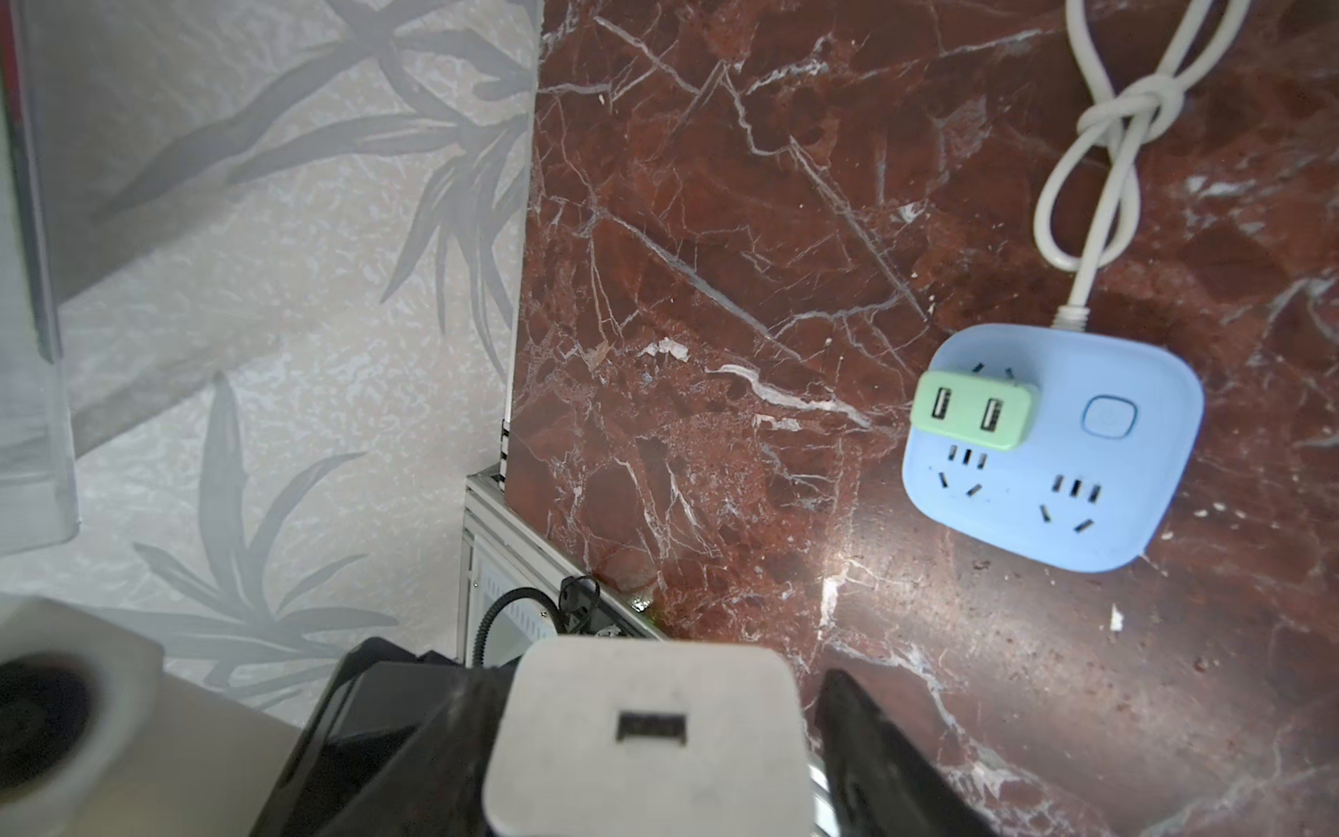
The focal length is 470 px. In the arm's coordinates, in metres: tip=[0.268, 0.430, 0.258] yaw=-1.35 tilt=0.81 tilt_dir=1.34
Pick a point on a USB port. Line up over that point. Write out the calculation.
USB port: at (992, 405)
Where the gripper would land: (646, 691)
Offset right in the image ≈ 0.033 m
Offset up in the image ≈ 0.042 m
Image right, in the arm's axes = (cos(yaw), sin(yaw)) = (cos(-1.35), sin(-1.35)) = (0.219, -0.976)
Image up, in the arm's axes = (-sin(yaw), cos(yaw)) = (0.976, 0.219)
Move = offset right · image right + offset up · image up = 0.033 · (0.219, -0.976) + 0.042 · (0.976, 0.219) = (0.048, -0.023) m
Target = tip + move = (0.268, 0.430) + (0.048, -0.023) = (0.316, 0.407) m
Length of the move = √(0.048² + (-0.023)²) = 0.053 m
Already lined up (within 0.02 m)? 0.053 ≥ 0.02, so no
